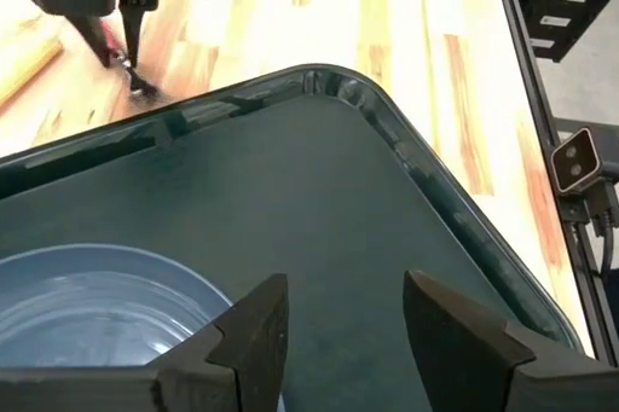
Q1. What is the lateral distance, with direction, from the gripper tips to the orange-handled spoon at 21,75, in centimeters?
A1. 27.3 cm to the left.

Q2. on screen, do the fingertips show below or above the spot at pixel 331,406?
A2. Above.

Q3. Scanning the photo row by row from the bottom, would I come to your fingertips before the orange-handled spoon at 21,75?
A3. Yes.

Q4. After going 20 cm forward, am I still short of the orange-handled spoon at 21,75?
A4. Yes.

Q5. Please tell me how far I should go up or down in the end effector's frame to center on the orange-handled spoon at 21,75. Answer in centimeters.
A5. 6.0 cm up.

